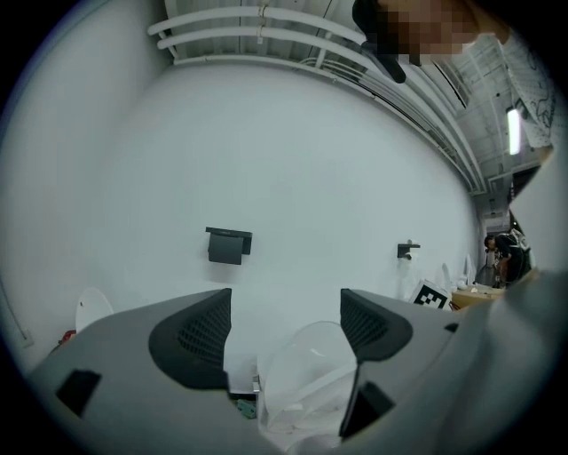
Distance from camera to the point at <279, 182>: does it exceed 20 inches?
Yes
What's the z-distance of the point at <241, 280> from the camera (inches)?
Estimated at 22.2 inches.
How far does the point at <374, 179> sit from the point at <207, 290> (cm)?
That's roughly 114.5 centimetres.
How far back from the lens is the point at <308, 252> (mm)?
630 millimetres, roughly.
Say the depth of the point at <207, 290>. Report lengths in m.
Roughly 0.530 metres.
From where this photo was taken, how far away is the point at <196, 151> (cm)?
I'd estimate 57.3 centimetres.
